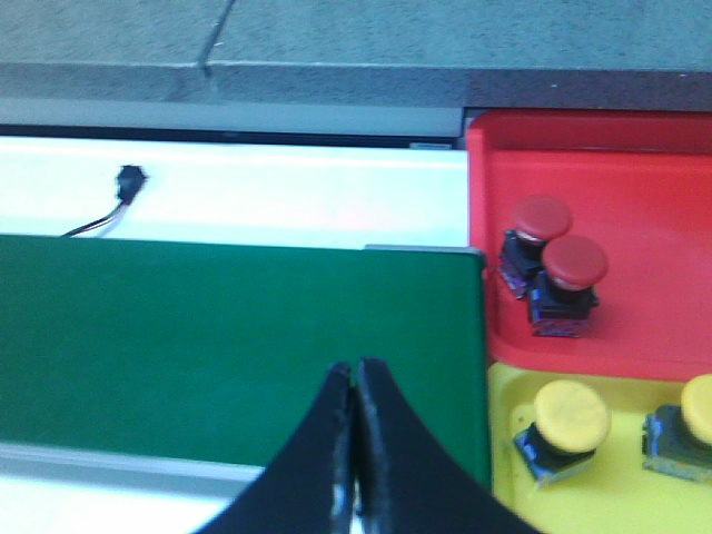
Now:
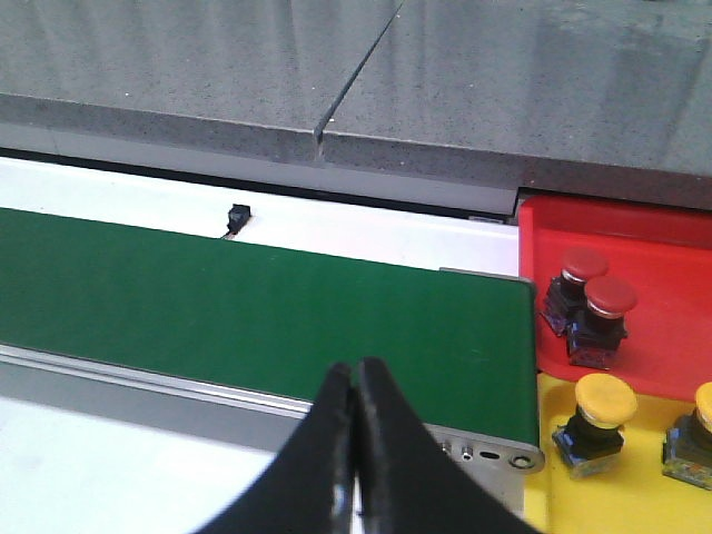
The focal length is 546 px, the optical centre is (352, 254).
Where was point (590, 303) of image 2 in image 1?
[550, 273]
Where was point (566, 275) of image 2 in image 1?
[521, 235]
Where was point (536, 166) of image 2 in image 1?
[481, 79]
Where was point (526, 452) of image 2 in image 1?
hidden
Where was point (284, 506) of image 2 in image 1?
on the gripper
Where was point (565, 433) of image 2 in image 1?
[527, 443]
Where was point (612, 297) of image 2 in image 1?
[577, 267]
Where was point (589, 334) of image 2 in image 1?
[552, 305]
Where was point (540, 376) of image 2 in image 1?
[494, 368]
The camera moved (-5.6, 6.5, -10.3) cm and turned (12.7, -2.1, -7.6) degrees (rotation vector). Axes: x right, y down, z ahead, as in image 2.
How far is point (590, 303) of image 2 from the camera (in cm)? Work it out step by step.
In image 1: (550, 273)
Lens distortion: small
With the camera's turn undone = (550, 273) rotated by (-12.7, 2.1, 7.6) degrees = (568, 427)
Shift in y = 427 - 303 = 124 px
Pixels from centre = 427 - 254 = 173 px
Depth = (focal length · move down - pixels from centre · move ahead) / shift = (546 · 6.5 - 173 · (-10.3)) / 124 = (3549 - (-1781.9)) / 124 = 5330.9 / 124 = 43.0 cm
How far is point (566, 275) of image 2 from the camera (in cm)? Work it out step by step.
In image 1: (521, 235)
Lens distortion: small
With the camera's turn undone = (521, 235) rotated by (-12.7, 2.1, 7.6) degrees = (540, 382)
Shift in y = 382 - 275 = 107 px
Pixels from centre = 382 - 254 = 128 px
Depth = (focal length · move down - pixels from centre · move ahead) / shift = (546 · 6.5 - 128 · (-10.3)) / 107 = (3549 - (-1318.4)) / 107 = 4867.4 / 107 = 45.5 cm
